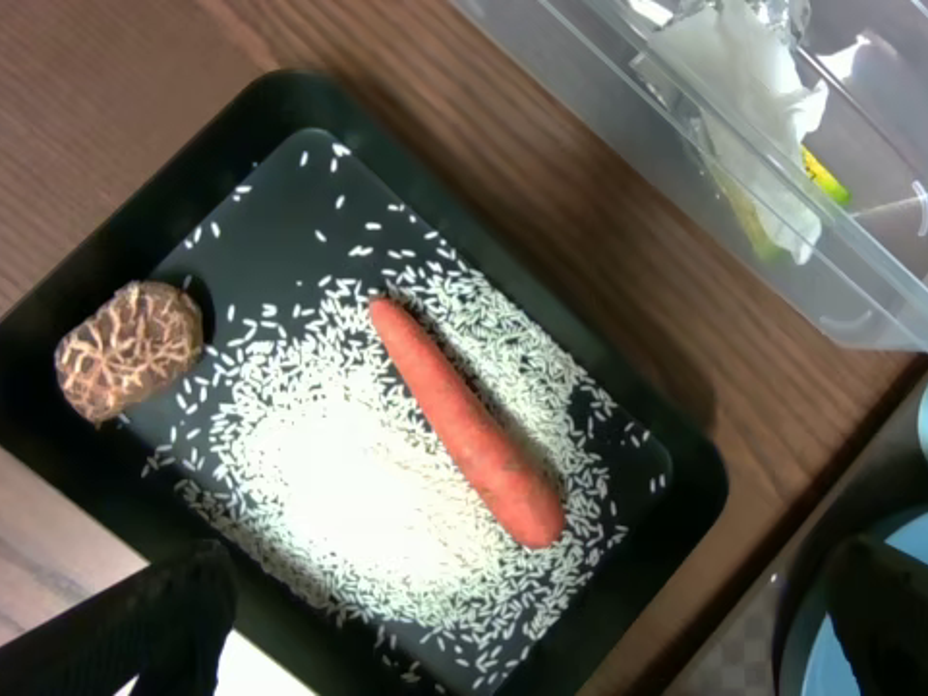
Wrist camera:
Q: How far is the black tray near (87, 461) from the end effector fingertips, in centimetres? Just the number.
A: 25.1
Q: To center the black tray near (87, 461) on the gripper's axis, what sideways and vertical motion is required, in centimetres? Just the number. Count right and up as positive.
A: (-18.7, -8.6)
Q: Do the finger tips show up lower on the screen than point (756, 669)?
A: no
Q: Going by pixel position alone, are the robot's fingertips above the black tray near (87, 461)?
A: no
